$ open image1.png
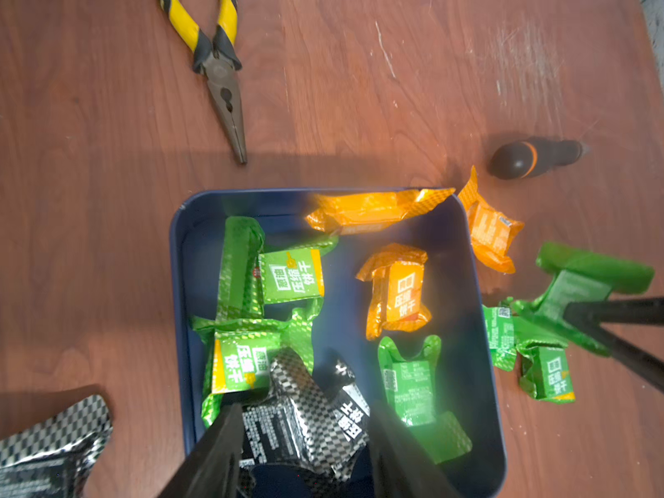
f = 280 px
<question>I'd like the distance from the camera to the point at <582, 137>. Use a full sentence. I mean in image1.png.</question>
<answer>The distance between the lens and the point at <582, 137> is 385 millimetres.</answer>
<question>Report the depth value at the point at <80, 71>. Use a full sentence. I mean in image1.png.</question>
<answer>The picture puts the point at <80, 71> at a depth of 173 millimetres.</answer>
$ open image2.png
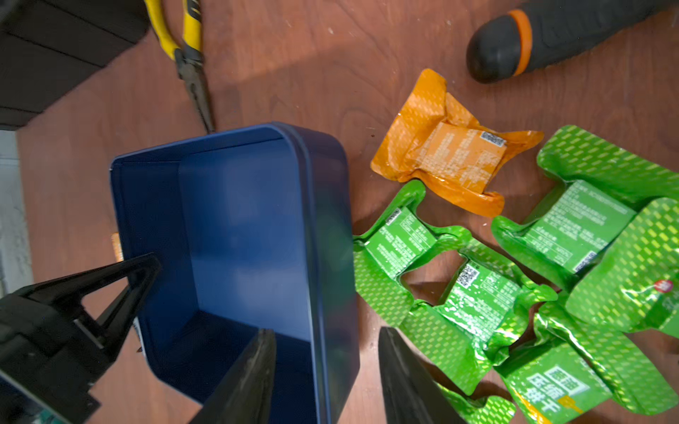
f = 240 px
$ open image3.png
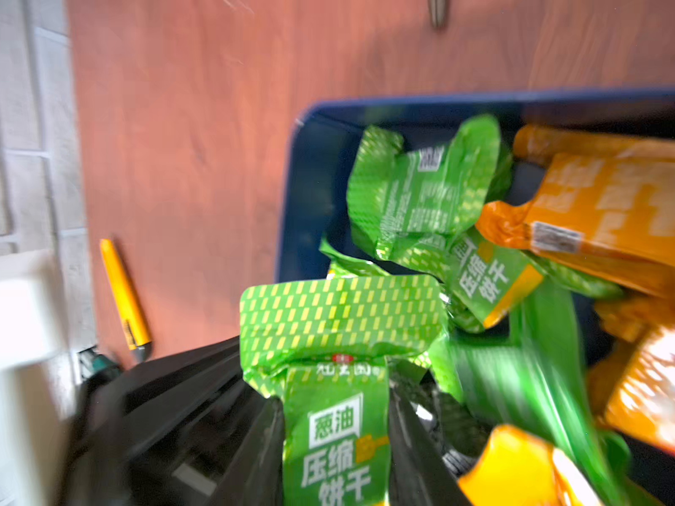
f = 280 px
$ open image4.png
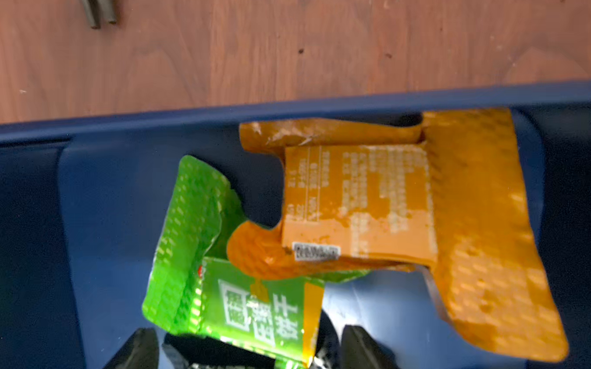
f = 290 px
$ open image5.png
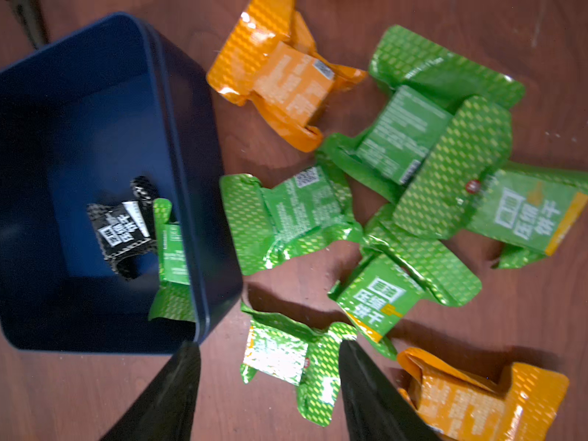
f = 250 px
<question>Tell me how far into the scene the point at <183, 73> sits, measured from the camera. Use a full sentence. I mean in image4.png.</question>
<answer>The estimated depth of the point at <183, 73> from the camera is 109 millimetres.</answer>
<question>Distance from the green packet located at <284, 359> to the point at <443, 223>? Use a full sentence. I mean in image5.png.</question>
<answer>The distance separating the point at <443, 223> and the green packet located at <284, 359> is roughly 125 millimetres.</answer>
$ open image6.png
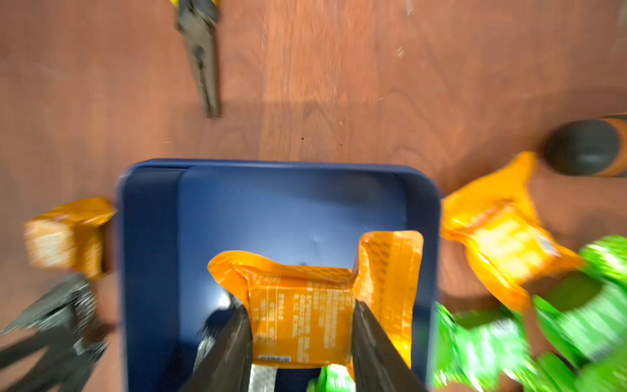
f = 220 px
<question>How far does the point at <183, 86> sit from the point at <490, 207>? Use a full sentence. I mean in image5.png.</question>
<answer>The distance of the point at <490, 207> from the point at <183, 86> is about 174 millimetres.</answer>
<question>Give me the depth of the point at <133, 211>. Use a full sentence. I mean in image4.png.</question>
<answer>In camera coordinates, the point at <133, 211> has a depth of 116 millimetres.</answer>
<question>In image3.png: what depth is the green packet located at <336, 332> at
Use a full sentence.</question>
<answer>From the lens, the green packet located at <336, 332> is about 79 millimetres away.</answer>
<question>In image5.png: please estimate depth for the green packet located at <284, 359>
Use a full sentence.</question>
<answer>The estimated depth of the green packet located at <284, 359> from the camera is 168 millimetres.</answer>
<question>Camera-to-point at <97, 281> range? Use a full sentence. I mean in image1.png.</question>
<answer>The z-distance from the camera to the point at <97, 281> is 159 millimetres.</answer>
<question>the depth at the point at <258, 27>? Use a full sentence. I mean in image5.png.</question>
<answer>Seen from the camera, the point at <258, 27> lies at a depth of 145 millimetres.</answer>
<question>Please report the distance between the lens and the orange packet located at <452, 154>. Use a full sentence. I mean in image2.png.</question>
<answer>The z-distance from the camera to the orange packet located at <452, 154> is 153 millimetres.</answer>
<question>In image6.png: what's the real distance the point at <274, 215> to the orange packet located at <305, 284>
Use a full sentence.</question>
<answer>The direct distance between the point at <274, 215> and the orange packet located at <305, 284> works out to 104 millimetres.</answer>
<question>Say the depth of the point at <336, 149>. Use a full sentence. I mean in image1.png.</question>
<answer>Measured from the camera, the point at <336, 149> is 240 millimetres away.</answer>
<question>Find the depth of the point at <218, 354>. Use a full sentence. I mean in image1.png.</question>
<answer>Measured from the camera, the point at <218, 354> is 153 millimetres away.</answer>
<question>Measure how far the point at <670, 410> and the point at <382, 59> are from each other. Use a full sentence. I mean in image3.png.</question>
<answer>The straight-line distance between the point at <670, 410> and the point at <382, 59> is 179 millimetres.</answer>
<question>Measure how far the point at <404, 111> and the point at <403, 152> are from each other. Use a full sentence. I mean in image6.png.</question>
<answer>The distance separating the point at <404, 111> and the point at <403, 152> is roughly 30 millimetres.</answer>
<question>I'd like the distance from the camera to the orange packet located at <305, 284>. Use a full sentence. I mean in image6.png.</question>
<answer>The orange packet located at <305, 284> appears at a camera distance of 82 millimetres.</answer>
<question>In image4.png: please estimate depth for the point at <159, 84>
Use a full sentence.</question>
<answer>The depth of the point at <159, 84> is 110 millimetres.</answer>
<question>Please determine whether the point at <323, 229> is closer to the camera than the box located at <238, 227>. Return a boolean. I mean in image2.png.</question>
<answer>True</answer>
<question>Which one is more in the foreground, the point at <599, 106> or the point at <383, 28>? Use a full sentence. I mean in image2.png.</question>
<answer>Comparing how far the point at <599, 106> and the point at <383, 28> are from the camera, the nearer is the point at <599, 106>.</answer>
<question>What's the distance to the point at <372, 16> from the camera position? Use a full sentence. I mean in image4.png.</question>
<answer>The range from the camera to the point at <372, 16> is 110 millimetres.</answer>
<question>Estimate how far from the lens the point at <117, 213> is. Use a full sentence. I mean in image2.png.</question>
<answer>The picture puts the point at <117, 213> at a depth of 204 millimetres.</answer>
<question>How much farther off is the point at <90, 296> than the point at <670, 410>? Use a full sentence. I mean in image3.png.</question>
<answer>The distance from the camera to the point at <90, 296> exceeds that to the point at <670, 410> by 428 millimetres.</answer>
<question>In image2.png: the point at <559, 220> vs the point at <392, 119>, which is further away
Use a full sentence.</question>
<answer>Of the point at <559, 220> and the point at <392, 119>, the one with the larger depth is the point at <392, 119>.</answer>
